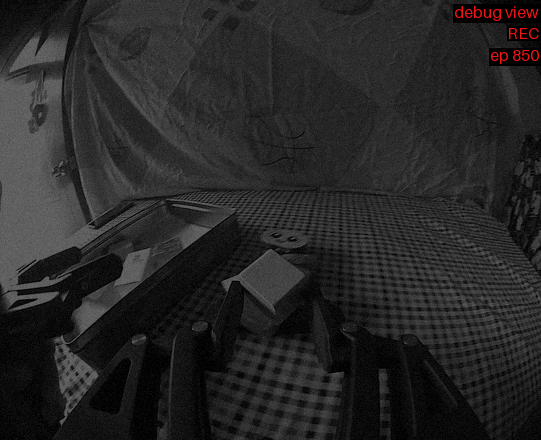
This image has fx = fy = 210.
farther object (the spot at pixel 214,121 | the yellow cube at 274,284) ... spot at pixel 214,121
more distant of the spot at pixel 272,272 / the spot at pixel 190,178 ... spot at pixel 190,178
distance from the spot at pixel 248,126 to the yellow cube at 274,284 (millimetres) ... 401
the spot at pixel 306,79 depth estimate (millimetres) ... 334
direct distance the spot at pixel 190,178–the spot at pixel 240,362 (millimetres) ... 486
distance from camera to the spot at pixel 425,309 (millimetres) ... 170
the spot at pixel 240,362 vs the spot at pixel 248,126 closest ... spot at pixel 240,362
